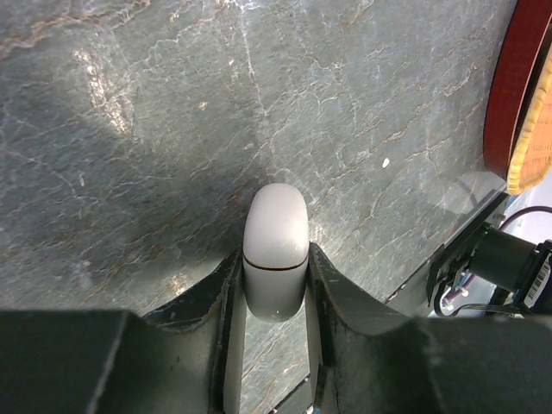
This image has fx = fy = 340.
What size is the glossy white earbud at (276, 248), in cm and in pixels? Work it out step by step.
Physical size ≈ 5.1 cm
Endpoints: (276, 184), (276, 321)
Size in pixels = 321 − 184 = 137 px
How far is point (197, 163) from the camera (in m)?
0.122
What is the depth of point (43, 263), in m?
0.098
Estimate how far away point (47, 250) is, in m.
0.098
